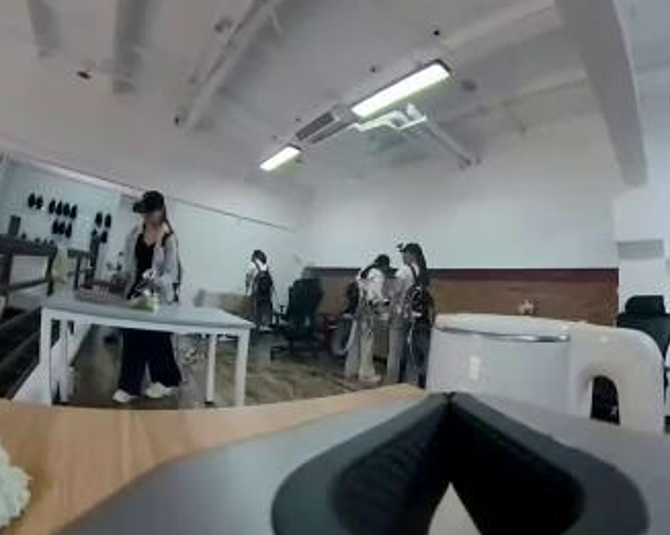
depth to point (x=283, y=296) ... 6.63m
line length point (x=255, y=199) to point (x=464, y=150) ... 4.29m
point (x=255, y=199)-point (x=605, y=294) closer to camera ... point (x=605, y=294)
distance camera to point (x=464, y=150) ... 3.51m
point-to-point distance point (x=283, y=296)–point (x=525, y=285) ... 4.83m
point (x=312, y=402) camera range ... 0.80m
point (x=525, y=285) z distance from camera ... 2.96m
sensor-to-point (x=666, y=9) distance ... 1.00m
